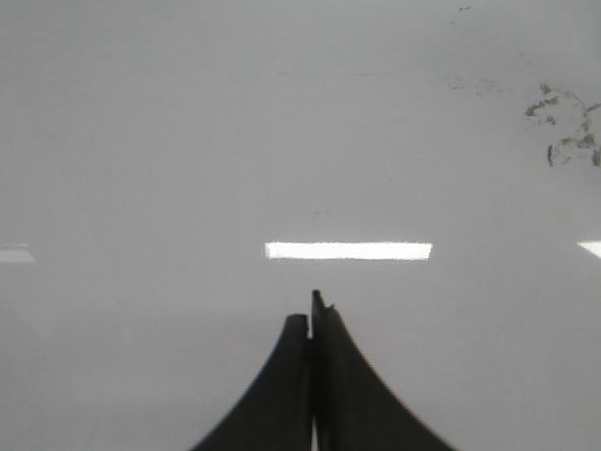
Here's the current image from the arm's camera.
> Given 45 cm, is the surface at [86, 300] nearer the camera than that? Return a boolean.
True
> Estimate how far from the lens the surface at [378, 277] is. I need it in centimeters. A rough figure will do.
32 cm
> I need the actual distance from the surface at [547, 163] to the surface at [86, 300], not the on-screen one. I need it in centimeters. A rough figure will do.
31 cm
> What's the range from the camera to the surface at [97, 152]? I need it in centimeters. A rough figure will do.
34 cm
